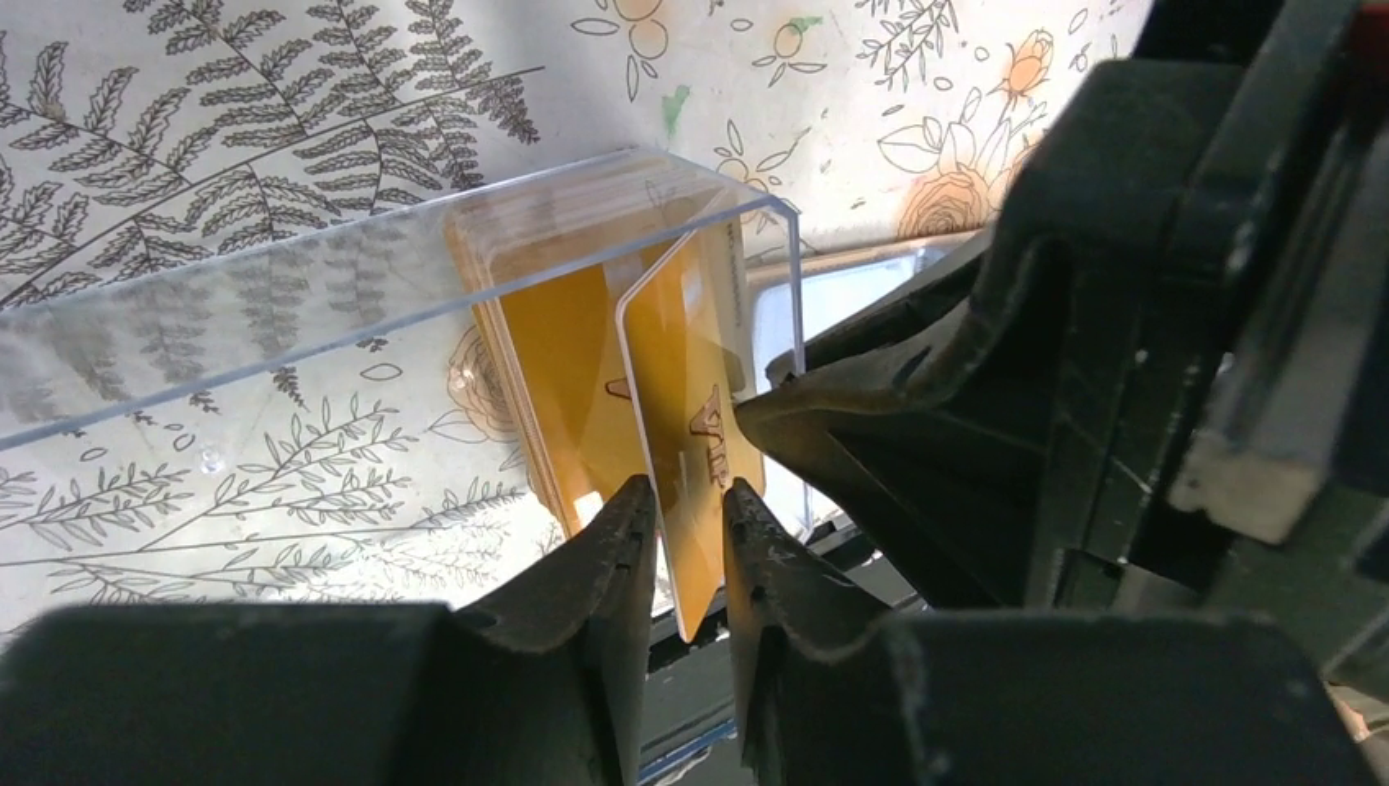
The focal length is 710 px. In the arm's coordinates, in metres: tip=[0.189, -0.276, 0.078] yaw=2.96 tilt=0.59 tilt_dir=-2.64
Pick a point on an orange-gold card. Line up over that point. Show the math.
Orange-gold card: pixel (677, 343)
Going straight down, the gripper lands at: (681, 481)
Gap right in the image ≈ 0.004 m
Gap up in the image ≈ 0.029 m
Image right, in the arm's axes = (cos(yaw), sin(yaw)) = (cos(2.96), sin(2.96)) = (-0.984, 0.181)
Image up, in the arm's axes = (-sin(yaw), cos(yaw)) = (-0.181, -0.984)
Move = gap right × image right + gap up × image up = 0.004 × (-0.984, 0.181) + 0.029 × (-0.181, -0.984) = (-0.009, -0.028) m
New position = tip + move = (0.189, -0.276) + (-0.009, -0.028) = (0.180, -0.304) m
Length of the move = √((-0.009)² + (-0.028)²) = 0.029 m
Already lined up (within 0.02 m)? 0.029 ≥ 0.02, so no
